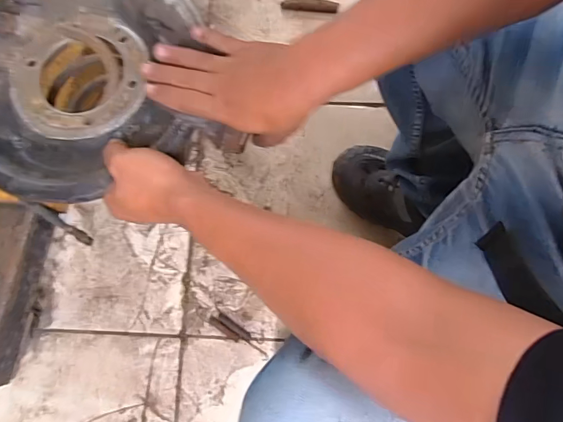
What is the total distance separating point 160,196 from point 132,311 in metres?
0.395

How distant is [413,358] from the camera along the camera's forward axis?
217 millimetres

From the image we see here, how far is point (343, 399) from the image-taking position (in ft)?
0.822

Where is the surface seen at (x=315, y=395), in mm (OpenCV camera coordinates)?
(20, 111, 254)

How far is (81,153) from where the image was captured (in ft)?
1.354

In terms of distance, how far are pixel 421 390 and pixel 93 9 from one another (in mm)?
473

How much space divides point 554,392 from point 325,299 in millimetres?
114

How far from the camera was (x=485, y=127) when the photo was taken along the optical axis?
1.277 ft

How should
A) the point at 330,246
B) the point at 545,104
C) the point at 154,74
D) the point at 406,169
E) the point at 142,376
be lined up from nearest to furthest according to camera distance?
the point at 330,246
the point at 545,104
the point at 154,74
the point at 406,169
the point at 142,376

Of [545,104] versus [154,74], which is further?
[154,74]

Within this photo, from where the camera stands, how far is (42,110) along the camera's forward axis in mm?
412

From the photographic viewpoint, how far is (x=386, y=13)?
289 mm

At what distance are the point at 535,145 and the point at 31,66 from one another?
48.9cm

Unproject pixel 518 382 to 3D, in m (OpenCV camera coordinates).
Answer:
(0.102, 0.074, 0.184)

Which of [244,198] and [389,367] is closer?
[389,367]

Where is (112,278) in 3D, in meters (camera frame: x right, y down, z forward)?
(-0.274, 0.109, 0.677)

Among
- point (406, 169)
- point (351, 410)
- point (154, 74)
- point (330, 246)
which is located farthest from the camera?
point (406, 169)

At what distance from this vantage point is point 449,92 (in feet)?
1.377

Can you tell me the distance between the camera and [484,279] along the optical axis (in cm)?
31.5

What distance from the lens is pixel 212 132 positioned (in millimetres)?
402

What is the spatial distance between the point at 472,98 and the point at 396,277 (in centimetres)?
23.5

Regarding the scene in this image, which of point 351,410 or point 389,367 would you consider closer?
point 389,367

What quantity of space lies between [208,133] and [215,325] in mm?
368
